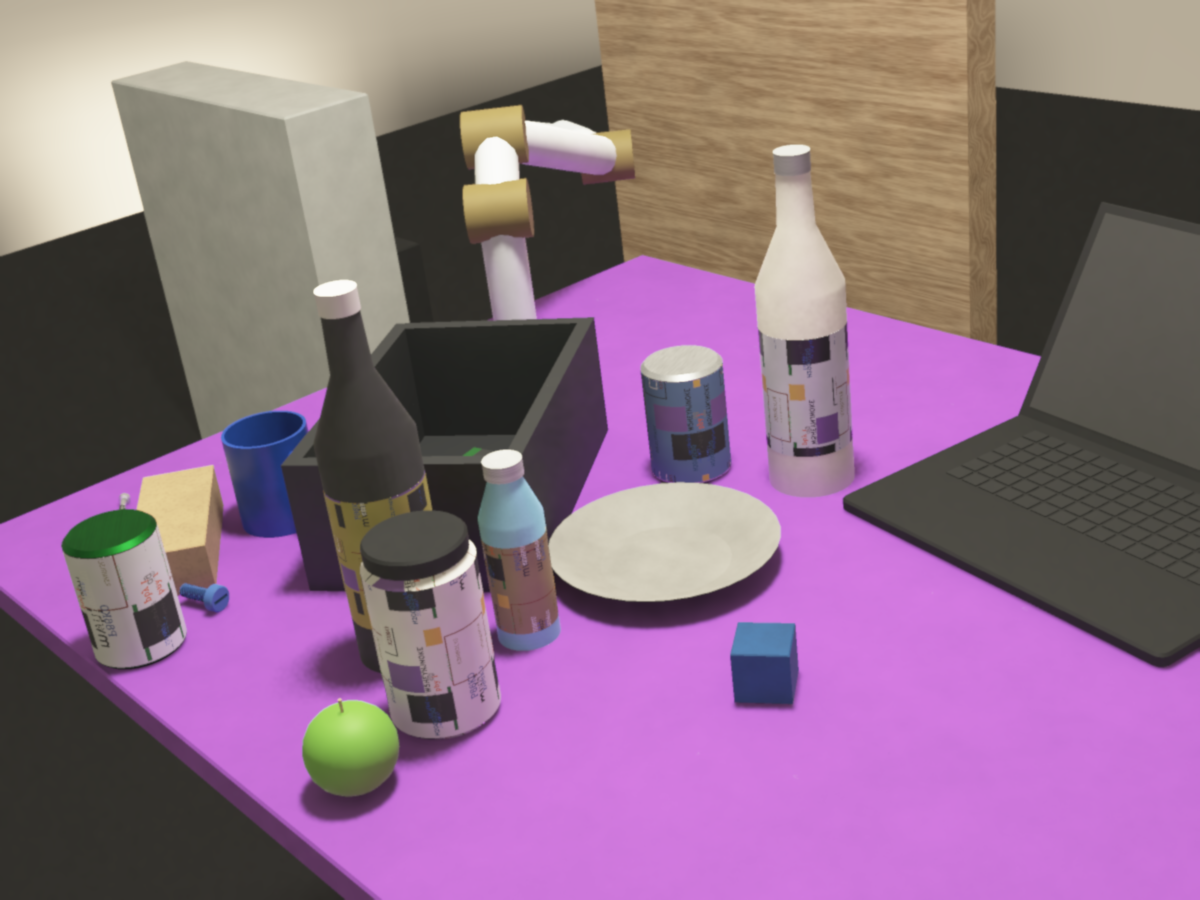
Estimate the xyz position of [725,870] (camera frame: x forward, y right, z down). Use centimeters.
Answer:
(95.4, 7.7, 25.8)

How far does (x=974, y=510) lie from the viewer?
1285 mm

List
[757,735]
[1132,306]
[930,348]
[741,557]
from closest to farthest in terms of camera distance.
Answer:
1. [757,735]
2. [741,557]
3. [1132,306]
4. [930,348]

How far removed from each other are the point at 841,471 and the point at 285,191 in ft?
6.594

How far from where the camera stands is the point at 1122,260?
1377mm

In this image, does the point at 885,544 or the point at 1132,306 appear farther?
the point at 1132,306

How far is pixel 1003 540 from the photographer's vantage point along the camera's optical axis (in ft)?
4.060

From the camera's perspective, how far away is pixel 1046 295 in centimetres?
415.3

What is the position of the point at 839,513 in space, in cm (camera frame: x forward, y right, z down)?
(133.1, 20.5, 5.4)

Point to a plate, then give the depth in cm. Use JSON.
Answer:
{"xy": [664, 541], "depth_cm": 131.4}

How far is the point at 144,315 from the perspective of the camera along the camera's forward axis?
4.850 meters

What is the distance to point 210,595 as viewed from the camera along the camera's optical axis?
129.1 centimetres

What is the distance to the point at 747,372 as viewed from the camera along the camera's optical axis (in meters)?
1.616

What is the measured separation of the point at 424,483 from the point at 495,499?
0.177 feet

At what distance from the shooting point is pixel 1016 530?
1.249m

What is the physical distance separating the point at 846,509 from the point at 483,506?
342 millimetres

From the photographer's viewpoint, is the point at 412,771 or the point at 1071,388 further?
the point at 1071,388

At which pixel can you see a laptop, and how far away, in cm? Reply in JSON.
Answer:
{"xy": [1086, 455], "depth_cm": 134.5}

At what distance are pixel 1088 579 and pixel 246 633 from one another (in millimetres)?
666
